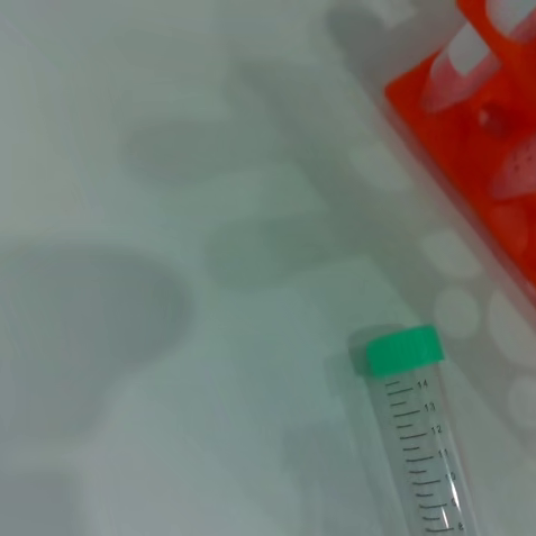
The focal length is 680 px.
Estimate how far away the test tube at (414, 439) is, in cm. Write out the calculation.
Real size ≈ 1.9 cm
Opposite edges: (385, 445), (452, 432)
Size in the image = √((452 - 385)² + (445 - 432)²) = 68 px
Distance from the camera = focal length × real size / size in the image = 680 × 1.9 / 68 = 19.0 cm
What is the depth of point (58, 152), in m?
0.174
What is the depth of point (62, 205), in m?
0.171
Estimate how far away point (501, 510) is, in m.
0.195
